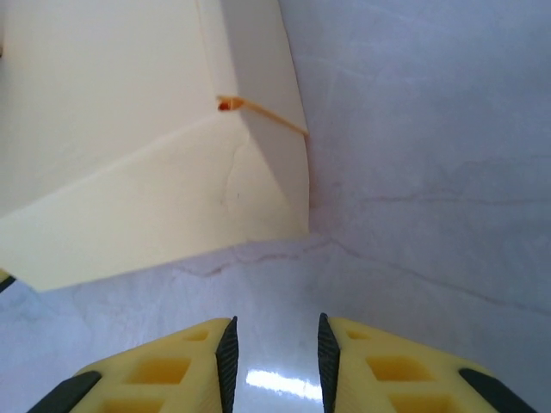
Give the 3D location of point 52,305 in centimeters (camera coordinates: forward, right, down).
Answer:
(18.2, -11.9, 5.3)

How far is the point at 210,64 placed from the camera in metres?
0.077

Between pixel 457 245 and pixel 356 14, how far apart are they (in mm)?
72

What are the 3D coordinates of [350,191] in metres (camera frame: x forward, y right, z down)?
(0.100, 0.024, -0.005)

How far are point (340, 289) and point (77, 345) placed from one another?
5.69 inches

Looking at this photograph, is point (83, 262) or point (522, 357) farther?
point (83, 262)

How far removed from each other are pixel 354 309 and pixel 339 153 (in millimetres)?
47

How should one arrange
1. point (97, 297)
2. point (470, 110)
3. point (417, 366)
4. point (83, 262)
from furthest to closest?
point (97, 297) → point (83, 262) → point (470, 110) → point (417, 366)

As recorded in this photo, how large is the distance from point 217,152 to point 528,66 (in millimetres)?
76

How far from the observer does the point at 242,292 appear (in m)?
0.119

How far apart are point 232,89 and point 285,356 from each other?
8.5cm

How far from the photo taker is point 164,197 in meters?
0.097

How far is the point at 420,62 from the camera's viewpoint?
0.091 meters

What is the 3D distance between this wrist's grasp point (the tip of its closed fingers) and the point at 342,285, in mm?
25

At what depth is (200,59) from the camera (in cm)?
7.9

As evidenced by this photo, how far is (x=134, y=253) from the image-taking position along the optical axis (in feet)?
0.403

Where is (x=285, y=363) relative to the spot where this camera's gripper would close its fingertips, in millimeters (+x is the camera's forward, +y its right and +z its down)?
(18, 3, 16)

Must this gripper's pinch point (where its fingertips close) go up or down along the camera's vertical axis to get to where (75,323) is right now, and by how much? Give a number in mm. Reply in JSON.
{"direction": "down", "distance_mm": 24}

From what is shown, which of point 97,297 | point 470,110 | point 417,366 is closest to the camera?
point 417,366

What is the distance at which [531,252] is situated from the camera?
0.079 meters

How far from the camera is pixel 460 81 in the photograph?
8.6 centimetres

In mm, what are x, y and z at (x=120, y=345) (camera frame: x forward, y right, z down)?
(153, -68, 63)

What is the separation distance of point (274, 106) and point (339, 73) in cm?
2.8

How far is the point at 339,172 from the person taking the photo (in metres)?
0.102

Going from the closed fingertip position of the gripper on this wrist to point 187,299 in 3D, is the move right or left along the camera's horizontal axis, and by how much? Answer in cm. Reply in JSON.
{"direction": "left", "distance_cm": 3.4}

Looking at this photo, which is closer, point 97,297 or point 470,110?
point 470,110
